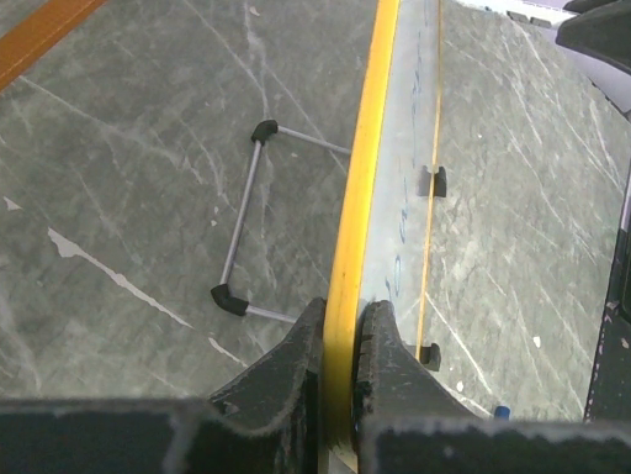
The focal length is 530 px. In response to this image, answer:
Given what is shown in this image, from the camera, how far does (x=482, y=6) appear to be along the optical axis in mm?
269

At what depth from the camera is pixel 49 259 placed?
1.054 feet

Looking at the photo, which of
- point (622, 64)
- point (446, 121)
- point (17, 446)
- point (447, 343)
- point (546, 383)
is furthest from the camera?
point (446, 121)

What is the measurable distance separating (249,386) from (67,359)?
258 mm

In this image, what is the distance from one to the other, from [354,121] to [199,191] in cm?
16.1

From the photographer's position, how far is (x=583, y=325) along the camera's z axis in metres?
0.503

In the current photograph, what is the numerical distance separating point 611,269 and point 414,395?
573 mm

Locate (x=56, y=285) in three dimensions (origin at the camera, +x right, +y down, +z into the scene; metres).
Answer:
(-0.146, 0.028, 0.317)

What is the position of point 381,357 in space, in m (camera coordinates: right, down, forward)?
(0.012, 0.022, 0.096)

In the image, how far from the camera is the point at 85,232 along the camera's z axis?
335 millimetres

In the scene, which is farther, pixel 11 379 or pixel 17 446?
pixel 11 379

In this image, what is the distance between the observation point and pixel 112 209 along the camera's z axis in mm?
348

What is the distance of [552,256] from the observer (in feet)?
1.705

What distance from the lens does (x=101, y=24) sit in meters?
0.393

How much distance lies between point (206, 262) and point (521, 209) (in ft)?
1.085

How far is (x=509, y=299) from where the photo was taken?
47.0 cm

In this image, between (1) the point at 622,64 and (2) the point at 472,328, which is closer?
(1) the point at 622,64

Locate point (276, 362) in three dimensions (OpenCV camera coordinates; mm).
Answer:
(-7, 22, 95)

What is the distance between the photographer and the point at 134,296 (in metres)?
0.334

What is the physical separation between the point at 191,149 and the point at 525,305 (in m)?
0.321

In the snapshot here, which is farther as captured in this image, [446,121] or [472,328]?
[446,121]

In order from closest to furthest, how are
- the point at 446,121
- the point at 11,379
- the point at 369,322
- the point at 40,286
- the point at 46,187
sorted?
the point at 369,322
the point at 11,379
the point at 40,286
the point at 46,187
the point at 446,121

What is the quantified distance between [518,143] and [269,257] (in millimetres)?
335
